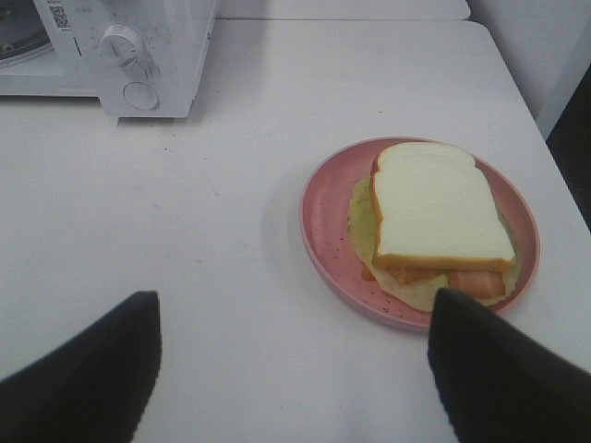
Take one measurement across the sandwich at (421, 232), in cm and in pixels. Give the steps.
True size ≈ 12.4 cm
Endpoints: (358, 257), (495, 204)
Size in pixels = √((495 - 358)² + (257 - 204)²) = 147 px
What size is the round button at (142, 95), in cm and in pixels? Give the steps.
True size ≈ 3.5 cm
Endpoints: (124, 95), (157, 95)
Size in pixels = 157 - 124 = 33 px
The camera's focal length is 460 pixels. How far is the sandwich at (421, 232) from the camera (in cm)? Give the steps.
Depth = focal length × true size / size in pixels = 460 × 12.4 / 147 = 38.8 cm
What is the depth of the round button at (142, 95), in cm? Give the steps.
Depth = focal length × true size / size in pixels = 460 × 3.5 / 33 = 48.8 cm
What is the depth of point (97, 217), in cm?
44.9
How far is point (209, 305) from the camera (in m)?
0.387
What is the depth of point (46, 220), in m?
0.447
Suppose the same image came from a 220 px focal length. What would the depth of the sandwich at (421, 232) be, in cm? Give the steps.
Depth = focal length × true size / size in pixels = 220 × 12.4 / 147 = 18.6 cm
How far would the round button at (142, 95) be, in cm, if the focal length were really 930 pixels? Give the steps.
Depth = focal length × true size / size in pixels = 930 × 3.5 / 33 = 98.6 cm
